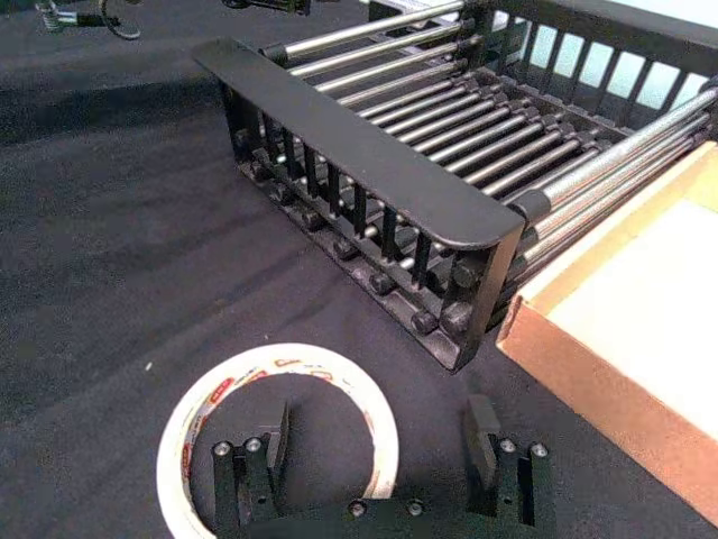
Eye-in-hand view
The depth of point (81, 328) exceeds that of point (344, 143) by 2 inches.
The depth of point (527, 139) exceeds that of point (100, 434) by 6 inches.
The depth of point (186, 162) exceeds that of point (591, 357) by 6 inches.
Seen from the camera, point (564, 257) lies at a depth of 8 inches.
Straight-line distance, point (100, 434) to point (591, 357): 8 inches.
The distance of point (344, 143) from point (186, 162) is about 8 inches.
